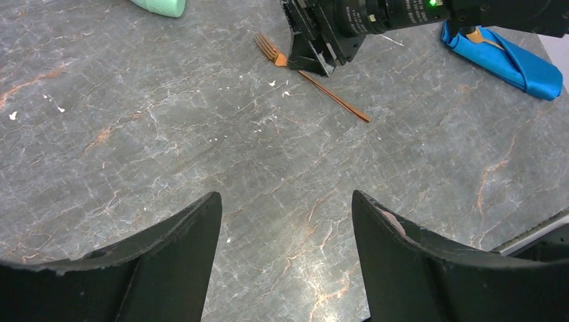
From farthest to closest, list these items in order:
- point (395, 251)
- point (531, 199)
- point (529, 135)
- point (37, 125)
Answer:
point (529, 135), point (531, 199), point (37, 125), point (395, 251)

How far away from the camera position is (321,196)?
0.404m

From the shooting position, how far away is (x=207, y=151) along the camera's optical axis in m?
0.379

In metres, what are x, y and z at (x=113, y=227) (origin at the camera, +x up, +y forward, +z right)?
(-0.076, 0.332, -0.203)

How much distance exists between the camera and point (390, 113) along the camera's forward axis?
46.6 centimetres

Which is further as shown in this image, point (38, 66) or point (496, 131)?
point (496, 131)

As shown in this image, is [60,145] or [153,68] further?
[153,68]

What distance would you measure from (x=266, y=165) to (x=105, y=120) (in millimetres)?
208

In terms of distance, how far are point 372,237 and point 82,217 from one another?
34.4 cm

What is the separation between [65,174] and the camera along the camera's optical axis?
33.2 cm

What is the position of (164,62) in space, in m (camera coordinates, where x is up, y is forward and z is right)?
(0.136, 0.392, -0.169)

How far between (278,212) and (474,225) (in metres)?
0.318

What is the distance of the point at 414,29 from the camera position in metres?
0.522

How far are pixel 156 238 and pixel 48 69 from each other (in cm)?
39.4

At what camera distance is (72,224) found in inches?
12.72

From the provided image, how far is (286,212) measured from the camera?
0.387m

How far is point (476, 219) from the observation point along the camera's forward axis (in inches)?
18.16

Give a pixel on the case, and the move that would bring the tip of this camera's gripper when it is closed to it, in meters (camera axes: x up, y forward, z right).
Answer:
(510, 60), offset (0.207, 0.385, 0.414)
